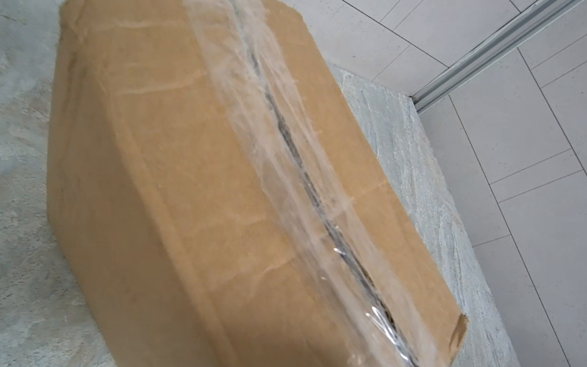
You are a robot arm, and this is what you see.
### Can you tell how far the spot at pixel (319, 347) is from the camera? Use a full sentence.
The distance from the camera to the spot at pixel (319, 347) is 10.1 cm.

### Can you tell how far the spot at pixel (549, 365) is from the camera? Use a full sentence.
The distance from the camera to the spot at pixel (549, 365) is 58.4 cm.

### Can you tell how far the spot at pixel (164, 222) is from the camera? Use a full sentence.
The distance from the camera to the spot at pixel (164, 222) is 8.2 cm.

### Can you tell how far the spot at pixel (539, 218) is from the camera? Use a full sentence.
The distance from the camera to the spot at pixel (539, 218) is 62.8 cm.

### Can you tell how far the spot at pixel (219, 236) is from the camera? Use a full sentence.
The distance from the camera to the spot at pixel (219, 236) is 9.0 cm.

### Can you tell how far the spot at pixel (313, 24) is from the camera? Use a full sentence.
The distance from the camera to the spot at pixel (313, 24) is 53.2 cm.

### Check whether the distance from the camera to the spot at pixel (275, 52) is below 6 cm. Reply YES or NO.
NO

